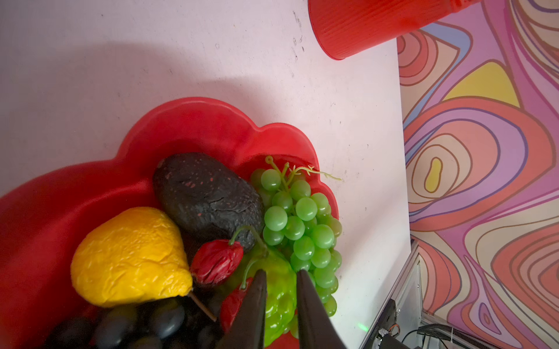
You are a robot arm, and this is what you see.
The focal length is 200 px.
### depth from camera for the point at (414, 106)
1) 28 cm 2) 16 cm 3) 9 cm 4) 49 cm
4)

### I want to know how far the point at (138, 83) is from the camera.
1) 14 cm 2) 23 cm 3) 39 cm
1)

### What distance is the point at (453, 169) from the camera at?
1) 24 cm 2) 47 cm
2)

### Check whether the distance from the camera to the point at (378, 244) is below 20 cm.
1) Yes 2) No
2)

